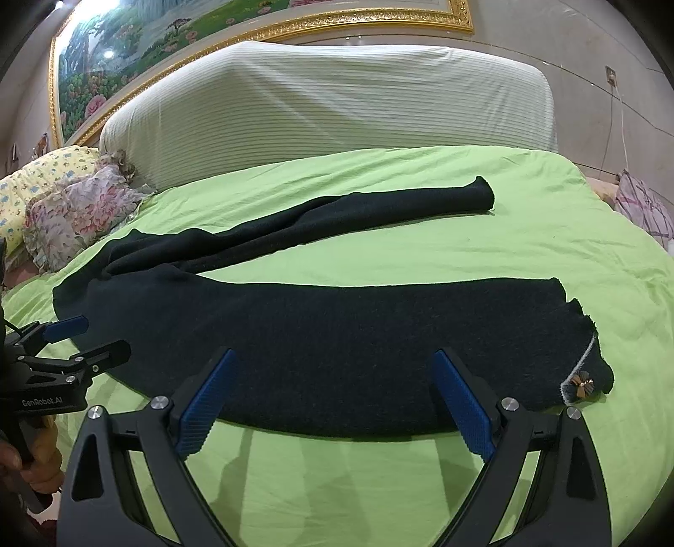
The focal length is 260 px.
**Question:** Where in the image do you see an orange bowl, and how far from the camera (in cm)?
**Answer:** No orange bowl in this image.

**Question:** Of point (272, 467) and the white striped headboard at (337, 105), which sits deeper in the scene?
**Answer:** The white striped headboard at (337, 105).

